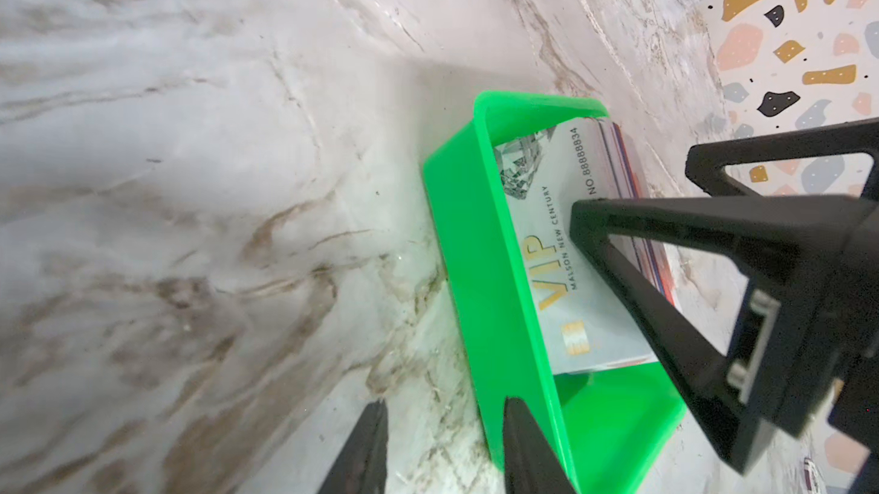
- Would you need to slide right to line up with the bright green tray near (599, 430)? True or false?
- true
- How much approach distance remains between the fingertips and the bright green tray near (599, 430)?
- 4.2 centimetres ahead.
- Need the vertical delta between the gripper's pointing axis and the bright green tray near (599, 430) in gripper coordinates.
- Should be 6.4 centimetres down.
